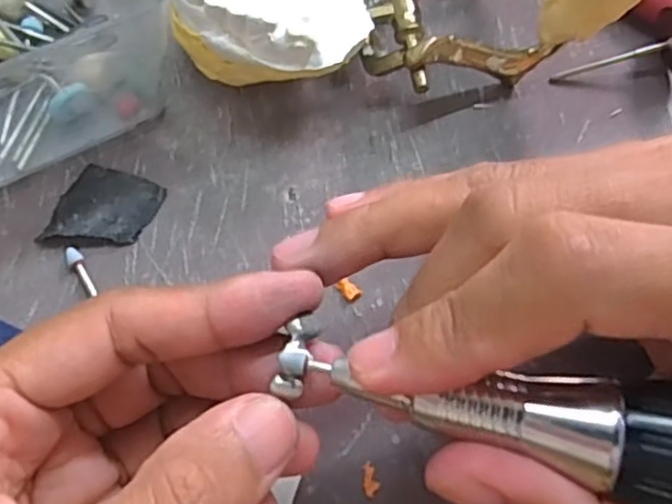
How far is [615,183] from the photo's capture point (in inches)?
5.19

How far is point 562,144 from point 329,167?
3.25 inches

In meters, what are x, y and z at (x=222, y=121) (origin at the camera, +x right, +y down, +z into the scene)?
(-0.038, -0.044, 0.225)

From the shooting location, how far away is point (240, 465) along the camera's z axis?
133mm

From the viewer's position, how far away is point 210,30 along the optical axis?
0.635 ft

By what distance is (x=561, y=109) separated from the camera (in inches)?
9.56

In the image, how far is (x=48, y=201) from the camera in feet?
0.682

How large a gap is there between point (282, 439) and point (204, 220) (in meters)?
0.091

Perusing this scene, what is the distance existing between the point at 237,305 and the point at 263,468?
3.2 cm

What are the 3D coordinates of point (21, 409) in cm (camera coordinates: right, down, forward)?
(-6.4, 3.2, 14.0)

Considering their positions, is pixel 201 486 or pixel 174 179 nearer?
pixel 201 486

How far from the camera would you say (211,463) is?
5.09 inches

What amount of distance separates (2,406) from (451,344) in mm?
90

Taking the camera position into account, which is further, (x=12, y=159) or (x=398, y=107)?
(x=398, y=107)

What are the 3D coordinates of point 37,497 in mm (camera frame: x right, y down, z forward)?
(-66, 53, 154)

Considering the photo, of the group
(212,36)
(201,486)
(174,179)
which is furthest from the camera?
(174,179)

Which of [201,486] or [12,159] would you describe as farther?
[12,159]

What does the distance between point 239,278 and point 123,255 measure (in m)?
0.076

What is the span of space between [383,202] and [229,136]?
0.294 feet

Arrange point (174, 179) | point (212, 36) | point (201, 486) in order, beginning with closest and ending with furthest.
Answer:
point (201, 486)
point (212, 36)
point (174, 179)

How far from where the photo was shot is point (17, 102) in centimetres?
20.7

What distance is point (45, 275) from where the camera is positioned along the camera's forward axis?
7.88 inches

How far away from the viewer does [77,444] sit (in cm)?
15.8
